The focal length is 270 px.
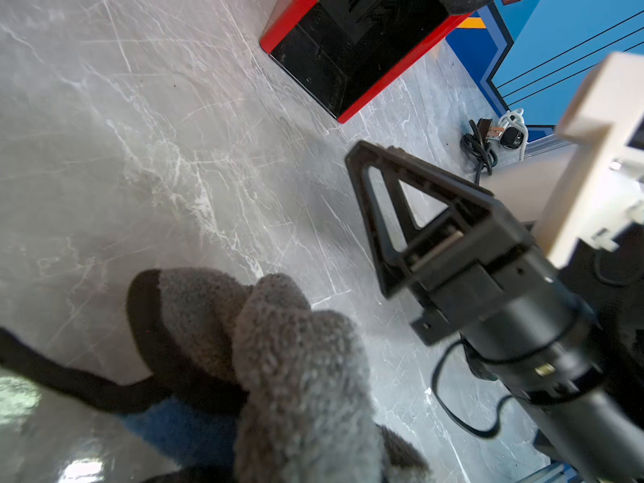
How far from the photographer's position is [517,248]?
0.373 feet

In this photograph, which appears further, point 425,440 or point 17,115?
point 425,440

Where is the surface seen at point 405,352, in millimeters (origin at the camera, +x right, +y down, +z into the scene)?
(93, 115, 304)

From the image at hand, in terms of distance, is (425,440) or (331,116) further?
(425,440)

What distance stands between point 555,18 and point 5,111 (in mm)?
749

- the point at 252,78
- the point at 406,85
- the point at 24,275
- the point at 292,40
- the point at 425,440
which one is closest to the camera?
the point at 24,275

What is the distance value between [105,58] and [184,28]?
0.062 m

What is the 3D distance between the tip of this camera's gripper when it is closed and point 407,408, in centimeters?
24.7

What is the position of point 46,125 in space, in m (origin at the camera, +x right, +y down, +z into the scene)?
(-0.145, -0.057, 0.137)

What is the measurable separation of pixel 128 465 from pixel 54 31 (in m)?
0.225

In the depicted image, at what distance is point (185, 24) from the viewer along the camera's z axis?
7.56 inches

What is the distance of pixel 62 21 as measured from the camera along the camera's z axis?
14.7cm

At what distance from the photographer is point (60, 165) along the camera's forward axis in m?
0.139

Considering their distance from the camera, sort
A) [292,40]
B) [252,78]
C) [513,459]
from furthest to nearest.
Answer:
[513,459]
[292,40]
[252,78]

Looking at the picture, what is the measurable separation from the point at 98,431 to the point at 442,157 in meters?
0.472

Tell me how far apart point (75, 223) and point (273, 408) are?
15.6 cm

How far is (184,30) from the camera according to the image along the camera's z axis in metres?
0.191

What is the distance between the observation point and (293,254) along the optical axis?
8.87 inches

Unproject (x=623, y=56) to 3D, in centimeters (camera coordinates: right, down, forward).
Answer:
(12.0, -6.9, 11.0)

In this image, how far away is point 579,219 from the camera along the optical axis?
118 millimetres

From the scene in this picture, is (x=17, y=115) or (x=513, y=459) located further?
(x=513, y=459)

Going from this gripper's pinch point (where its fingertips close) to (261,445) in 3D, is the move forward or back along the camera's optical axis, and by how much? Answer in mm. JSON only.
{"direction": "back", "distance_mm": 46}

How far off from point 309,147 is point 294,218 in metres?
0.069

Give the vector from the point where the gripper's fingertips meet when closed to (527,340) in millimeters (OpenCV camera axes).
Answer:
(105, -3, 42)

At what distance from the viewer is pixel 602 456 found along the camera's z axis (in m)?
0.140

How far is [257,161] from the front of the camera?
0.708 feet

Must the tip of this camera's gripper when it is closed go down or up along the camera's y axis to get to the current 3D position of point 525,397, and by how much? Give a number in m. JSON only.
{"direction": "down", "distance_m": 0.030}
